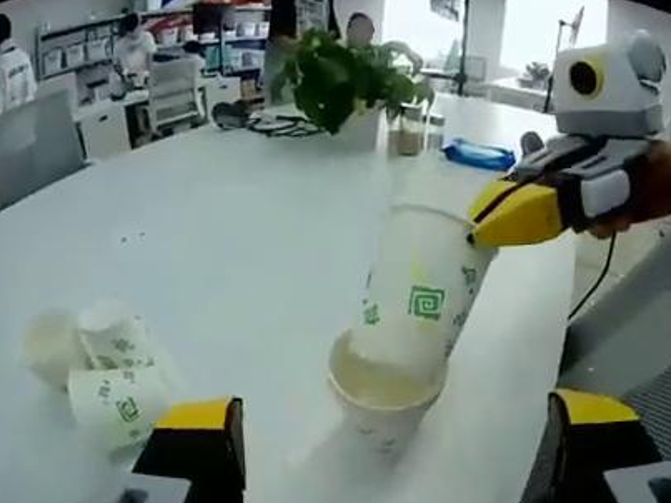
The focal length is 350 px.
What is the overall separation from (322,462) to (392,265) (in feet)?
0.556

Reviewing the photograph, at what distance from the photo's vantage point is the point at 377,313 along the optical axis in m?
0.186

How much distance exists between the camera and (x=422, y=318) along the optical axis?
175 mm

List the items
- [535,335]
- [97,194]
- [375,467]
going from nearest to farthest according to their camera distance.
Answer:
[375,467], [535,335], [97,194]

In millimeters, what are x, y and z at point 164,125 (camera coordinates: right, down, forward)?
(-1528, -1045, 2667)

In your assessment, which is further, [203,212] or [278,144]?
[278,144]

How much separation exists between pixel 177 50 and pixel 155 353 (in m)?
5.444

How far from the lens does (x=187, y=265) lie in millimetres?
457

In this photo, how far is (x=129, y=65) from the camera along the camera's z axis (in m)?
3.102

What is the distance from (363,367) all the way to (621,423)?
0.145 m

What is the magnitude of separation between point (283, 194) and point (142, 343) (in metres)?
0.421

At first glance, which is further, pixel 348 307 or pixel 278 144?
pixel 278 144

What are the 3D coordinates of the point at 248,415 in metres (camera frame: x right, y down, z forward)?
(-0.078, 0.139, 0.272)

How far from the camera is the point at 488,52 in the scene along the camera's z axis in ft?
14.744

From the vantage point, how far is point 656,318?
0.220 metres

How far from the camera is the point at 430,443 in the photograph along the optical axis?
9.60 inches

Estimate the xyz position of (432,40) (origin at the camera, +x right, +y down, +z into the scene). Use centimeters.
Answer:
(142.0, -333.8, 470.6)

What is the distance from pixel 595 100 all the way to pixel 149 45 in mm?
4437

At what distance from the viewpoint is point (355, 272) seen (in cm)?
44.0

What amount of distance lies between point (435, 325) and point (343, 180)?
55.4 centimetres

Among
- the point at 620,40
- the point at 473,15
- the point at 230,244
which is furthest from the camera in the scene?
the point at 473,15

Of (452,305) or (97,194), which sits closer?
(452,305)

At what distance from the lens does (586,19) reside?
328.5cm
